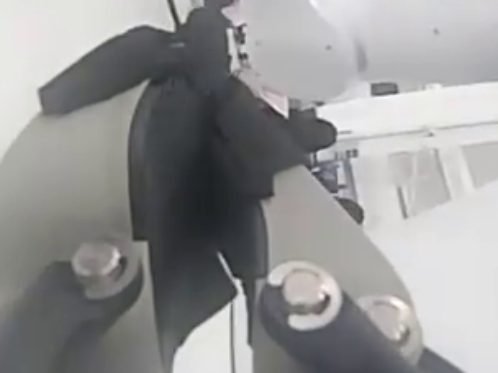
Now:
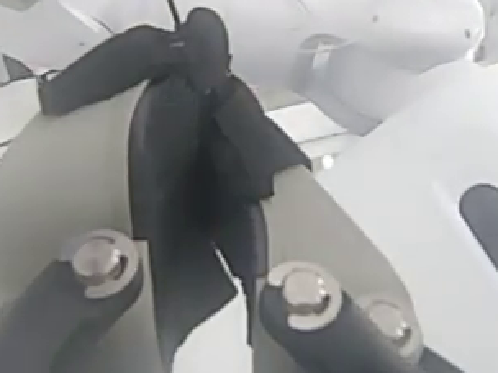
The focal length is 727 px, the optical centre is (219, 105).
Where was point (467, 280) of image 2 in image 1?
out of view
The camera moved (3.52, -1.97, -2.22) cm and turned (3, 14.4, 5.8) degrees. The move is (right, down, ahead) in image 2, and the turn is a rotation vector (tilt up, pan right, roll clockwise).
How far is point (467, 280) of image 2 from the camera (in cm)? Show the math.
In image 1: out of view, so can't triangulate
Depth ~ 36.1 cm
